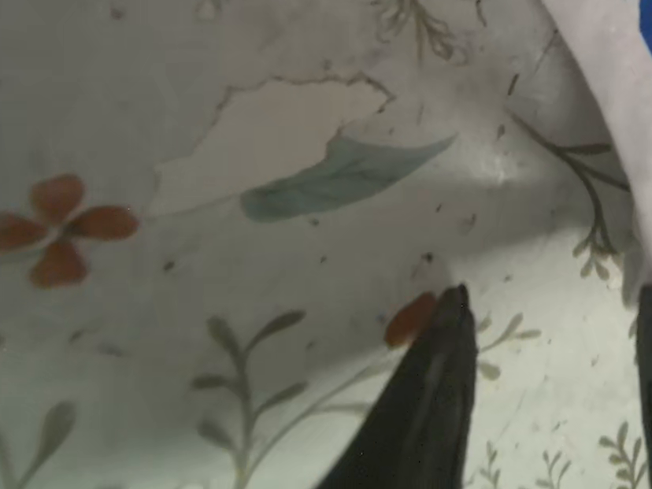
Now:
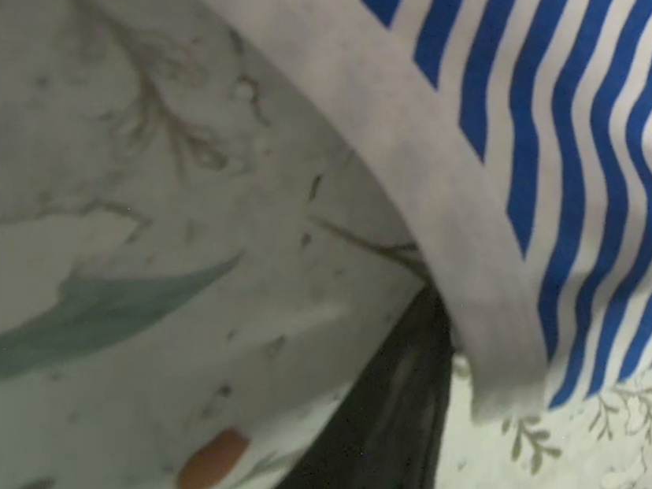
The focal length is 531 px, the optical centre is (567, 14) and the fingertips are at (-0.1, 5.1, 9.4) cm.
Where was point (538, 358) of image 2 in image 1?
out of view
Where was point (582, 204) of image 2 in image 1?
out of view
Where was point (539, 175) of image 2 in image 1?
out of view
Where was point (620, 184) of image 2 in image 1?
out of view
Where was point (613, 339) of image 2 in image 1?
out of view
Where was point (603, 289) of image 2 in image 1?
out of view
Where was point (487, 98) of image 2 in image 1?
out of view
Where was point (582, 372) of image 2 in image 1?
out of view
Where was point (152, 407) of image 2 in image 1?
[377, 262]
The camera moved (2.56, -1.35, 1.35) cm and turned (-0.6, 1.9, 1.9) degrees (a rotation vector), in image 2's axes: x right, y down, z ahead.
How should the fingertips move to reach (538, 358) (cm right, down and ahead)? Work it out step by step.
Same point in image 1: out of view, so can't triangulate
Depth by eye ≈ 8.9 cm
Right of the camera ≈ -0.5 cm
Down from the camera ≈ 5.4 cm
From the fingertips = (right, down, depth) - fingertips = (-0.5, 5.4, 8.9) - (-0.1, 5.1, 9.4) = (-0.4, 0.3, -0.5) cm
Would the fingertips close on that exact spot? yes
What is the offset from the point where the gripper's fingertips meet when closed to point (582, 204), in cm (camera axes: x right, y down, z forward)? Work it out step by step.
Same point in image 1: out of view, so can't triangulate
Depth by eye ≈ 9.8 cm
Right of the camera ≈ 0.3 cm
Down from the camera ≈ 3.3 cm
From the fingertips = (right, down, depth) - fingertips = (0.3, 3.3, 9.8) - (-0.1, 5.1, 9.4) = (0.4, -1.8, 0.4) cm
Would the fingertips close on that exact spot? maybe
